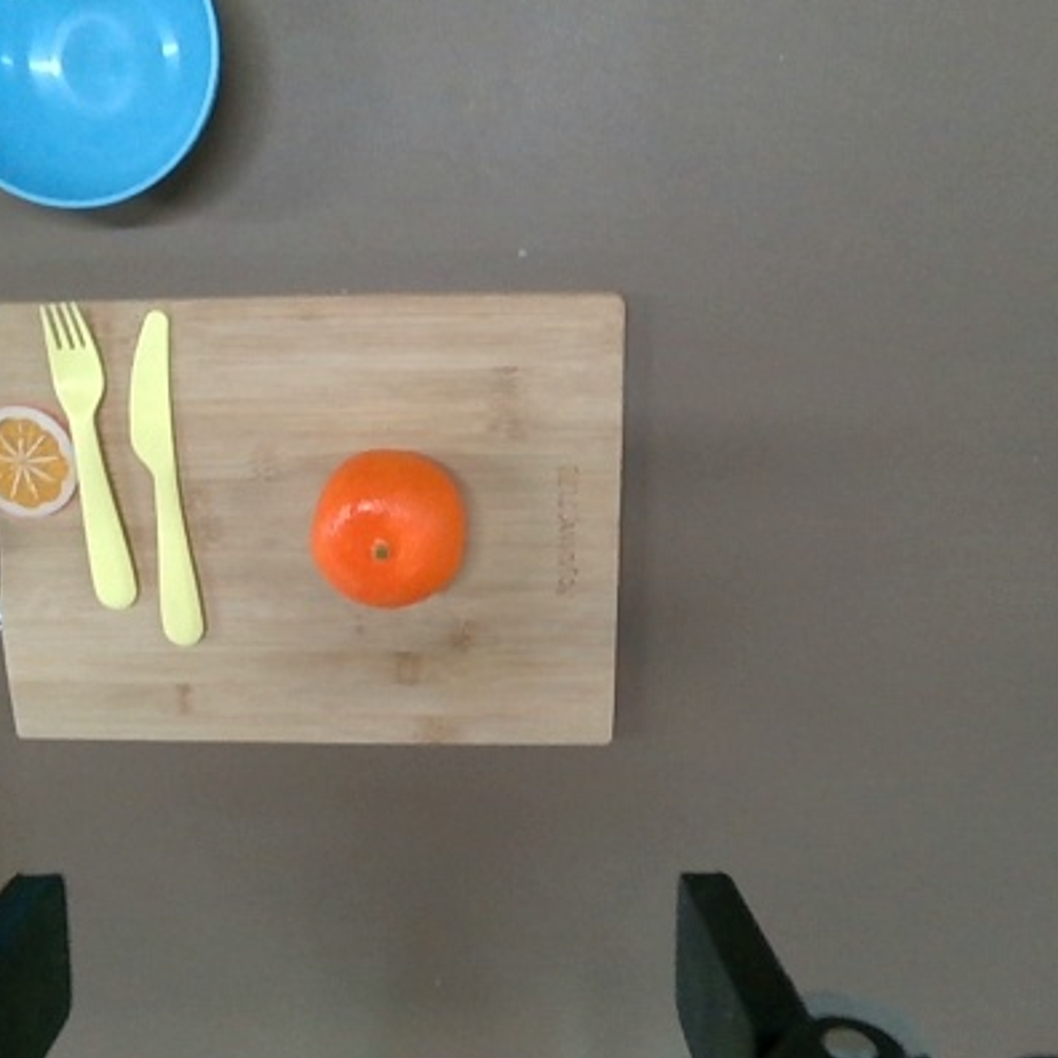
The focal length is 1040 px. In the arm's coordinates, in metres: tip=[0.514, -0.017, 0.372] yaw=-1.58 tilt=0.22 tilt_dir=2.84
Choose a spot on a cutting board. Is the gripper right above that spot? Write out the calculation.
Cutting board: at (500, 386)
Where the gripper would land: (465, 415)
Gap right in the image: about 0.017 m
Gap up in the image: about 0.015 m
Image right, in the arm's axes = (cos(yaw), sin(yaw)) = (cos(-1.58), sin(-1.58)) = (-0.009, -1.000)
Image up, in the arm's axes = (-sin(yaw), cos(yaw)) = (1.000, -0.009)
Move = gap right * image right + gap up * image up = 0.017 * (-0.009, -1.000) + 0.015 * (1.000, -0.009) = (0.015, -0.017) m
Target = tip + move = (0.514, -0.017) + (0.015, -0.017) = (0.529, -0.034) m
Distance to move = sqrt(0.015^2 + (-0.017)^2) = 0.023 m
Lined up (within 0.02 m)? 0.023 >= 0.02, so no
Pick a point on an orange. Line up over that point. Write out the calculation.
Orange: at (388, 541)
Where the gripper would land: (465, 415)
Gap right in the image: about -0.034 m
Gap up in the image: about -0.045 m
Image right, in the arm's axes = (cos(yaw), sin(yaw)) = (cos(-1.58), sin(-1.58)) = (-0.009, -1.000)
Image up, in the arm's axes = (-sin(yaw), cos(yaw)) = (1.000, -0.009)
Move = gap right * image right + gap up * image up = -0.034 * (-0.009, -1.000) + (-0.045) * (1.000, -0.009) = (-0.045, 0.034) m
Target = tip + move = (0.514, -0.017) + (-0.045, 0.034) = (0.469, 0.017) m
Distance to move = sqrt((-0.045)^2 + 0.034^2) = 0.056 m
Lined up to begin with (within 0.02 m)? 0.056 >= 0.02, so no
